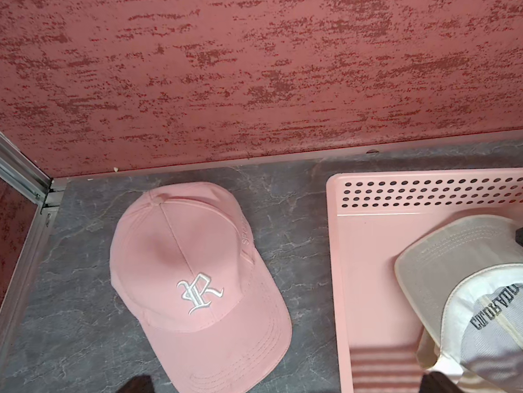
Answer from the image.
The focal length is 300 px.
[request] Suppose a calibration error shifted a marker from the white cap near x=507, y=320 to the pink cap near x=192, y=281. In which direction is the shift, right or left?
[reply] left
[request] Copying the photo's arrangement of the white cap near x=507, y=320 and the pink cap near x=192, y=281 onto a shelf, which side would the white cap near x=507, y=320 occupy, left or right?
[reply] right
